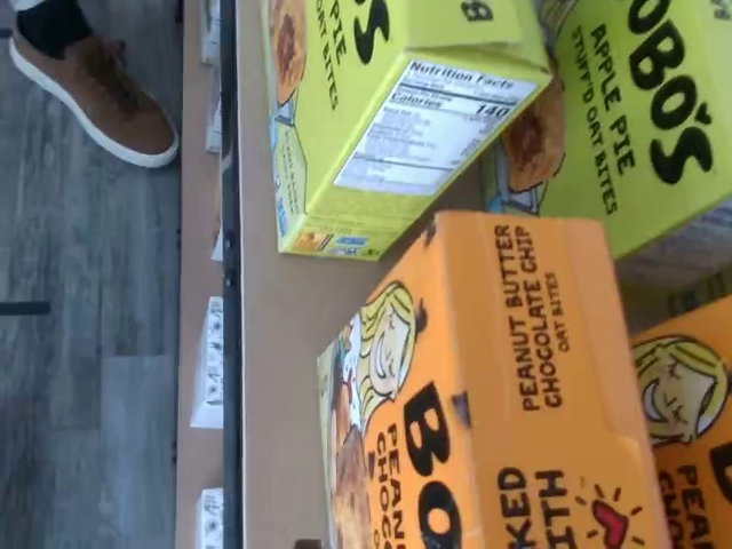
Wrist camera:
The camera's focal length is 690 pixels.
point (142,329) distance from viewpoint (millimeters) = 1000
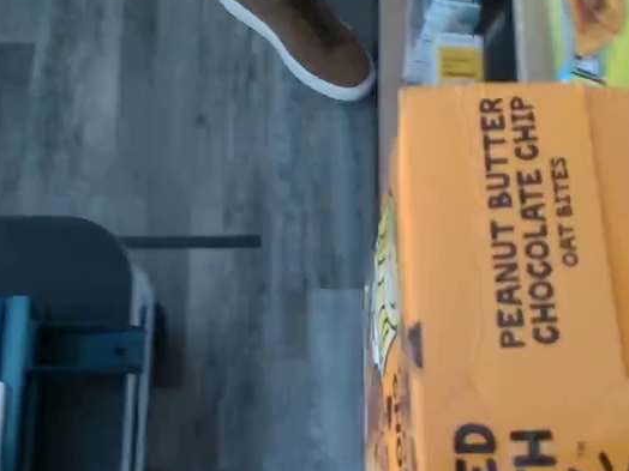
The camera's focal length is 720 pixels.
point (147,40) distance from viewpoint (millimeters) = 1181
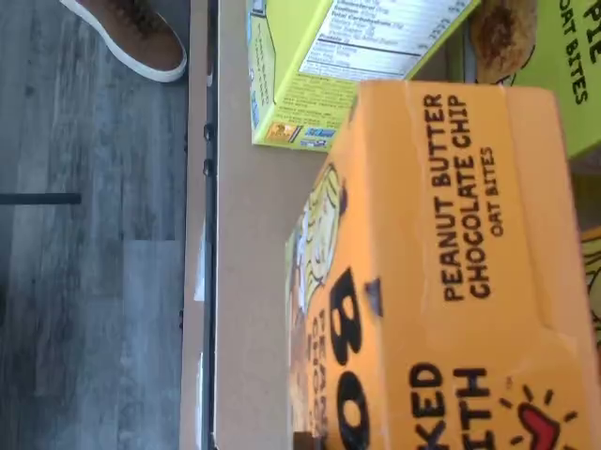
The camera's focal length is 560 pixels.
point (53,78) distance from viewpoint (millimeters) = 1015
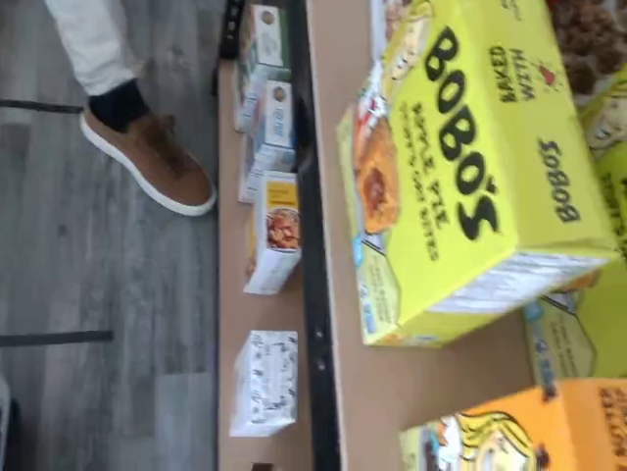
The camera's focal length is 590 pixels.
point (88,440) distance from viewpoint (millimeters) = 941
